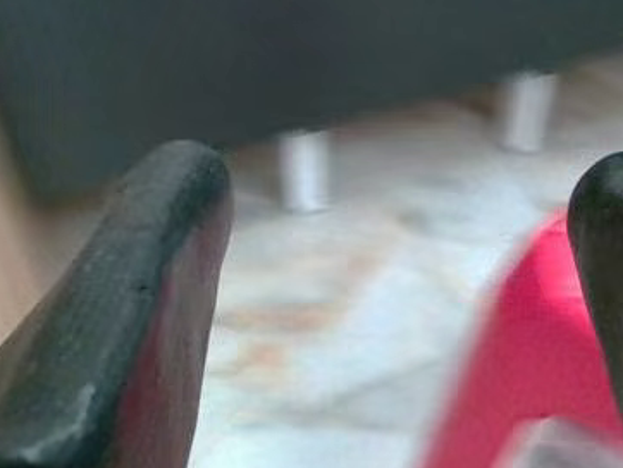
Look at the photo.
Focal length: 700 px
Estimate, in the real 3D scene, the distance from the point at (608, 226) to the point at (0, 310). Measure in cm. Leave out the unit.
59.4
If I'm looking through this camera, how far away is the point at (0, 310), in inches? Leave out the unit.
23.6
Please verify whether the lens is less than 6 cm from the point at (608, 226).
No
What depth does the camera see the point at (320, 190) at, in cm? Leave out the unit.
109.8
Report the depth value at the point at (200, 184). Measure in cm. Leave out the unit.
9.0
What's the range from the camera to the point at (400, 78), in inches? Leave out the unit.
33.2
